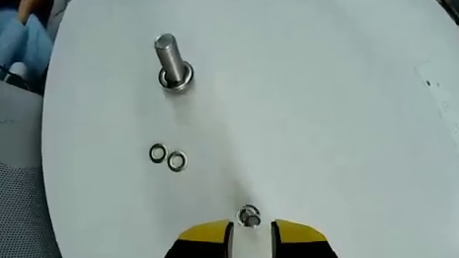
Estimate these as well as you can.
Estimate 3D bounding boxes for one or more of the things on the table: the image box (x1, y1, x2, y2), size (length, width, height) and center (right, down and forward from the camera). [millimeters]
silver metal bolt: [154, 34, 193, 92], [35, 27, 67], [-55, -57, 187] mm

